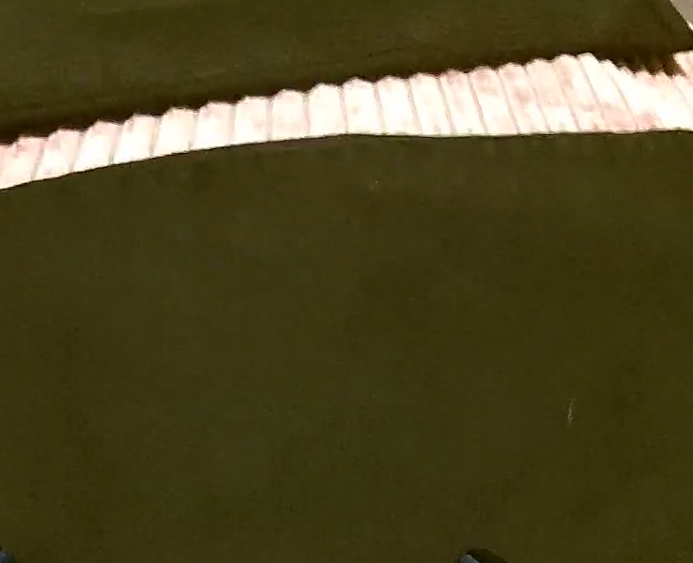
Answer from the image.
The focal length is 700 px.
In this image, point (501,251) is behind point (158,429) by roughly 5.3 cm.
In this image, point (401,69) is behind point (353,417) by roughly 10.8 cm.
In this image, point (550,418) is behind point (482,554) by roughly 3.5 cm.
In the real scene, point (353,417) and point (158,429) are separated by 4.4 cm, point to point.
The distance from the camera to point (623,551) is 14.6 cm.
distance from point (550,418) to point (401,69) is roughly 15.4 cm
